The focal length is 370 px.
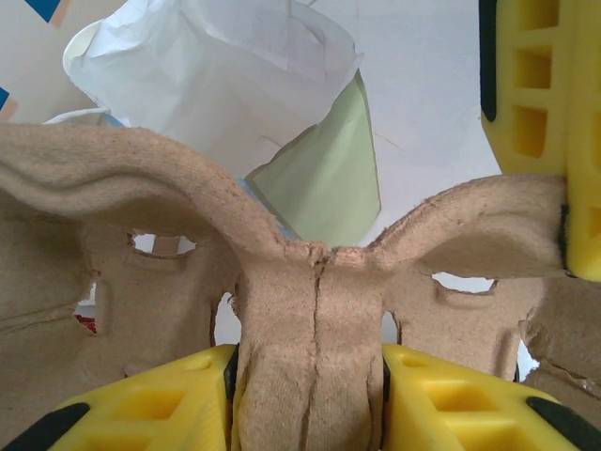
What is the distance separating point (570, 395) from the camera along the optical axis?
0.332ft

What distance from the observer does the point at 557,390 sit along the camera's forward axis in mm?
104

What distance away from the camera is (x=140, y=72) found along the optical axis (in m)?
0.322

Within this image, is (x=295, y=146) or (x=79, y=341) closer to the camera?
(x=79, y=341)

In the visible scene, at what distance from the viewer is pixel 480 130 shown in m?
0.471

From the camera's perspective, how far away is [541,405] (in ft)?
0.198

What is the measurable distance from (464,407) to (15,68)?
656mm

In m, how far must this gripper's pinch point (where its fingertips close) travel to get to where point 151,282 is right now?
0.047

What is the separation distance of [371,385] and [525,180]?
0.048m

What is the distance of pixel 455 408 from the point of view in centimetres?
7.1

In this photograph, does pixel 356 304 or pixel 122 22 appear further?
pixel 122 22

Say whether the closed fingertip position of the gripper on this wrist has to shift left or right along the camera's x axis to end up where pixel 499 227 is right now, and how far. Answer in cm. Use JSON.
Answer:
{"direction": "right", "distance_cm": 3.7}

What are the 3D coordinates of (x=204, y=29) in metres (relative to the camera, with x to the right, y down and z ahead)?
(-0.087, -0.175, 0.329)

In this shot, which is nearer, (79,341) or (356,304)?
(356,304)

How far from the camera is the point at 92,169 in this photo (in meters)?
0.068

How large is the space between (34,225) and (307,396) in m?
0.078

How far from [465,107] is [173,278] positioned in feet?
1.613

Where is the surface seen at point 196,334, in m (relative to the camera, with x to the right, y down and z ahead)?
(-0.028, 0.029, 0.099)

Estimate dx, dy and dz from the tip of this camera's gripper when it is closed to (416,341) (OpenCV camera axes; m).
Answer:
(0.028, -0.005, 0.002)

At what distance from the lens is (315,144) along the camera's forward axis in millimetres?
234

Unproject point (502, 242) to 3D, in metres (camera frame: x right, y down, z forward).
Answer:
(0.041, 0.004, 0.074)

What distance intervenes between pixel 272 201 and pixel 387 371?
172 millimetres

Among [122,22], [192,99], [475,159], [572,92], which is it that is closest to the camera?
[572,92]

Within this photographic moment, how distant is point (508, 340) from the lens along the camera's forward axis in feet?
0.328

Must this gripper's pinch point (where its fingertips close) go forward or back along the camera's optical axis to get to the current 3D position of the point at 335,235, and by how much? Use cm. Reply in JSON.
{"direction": "forward", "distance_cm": 25.9}

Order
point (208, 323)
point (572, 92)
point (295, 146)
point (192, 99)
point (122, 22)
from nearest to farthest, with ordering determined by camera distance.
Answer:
1. point (572, 92)
2. point (208, 323)
3. point (295, 146)
4. point (122, 22)
5. point (192, 99)

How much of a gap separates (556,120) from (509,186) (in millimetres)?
16
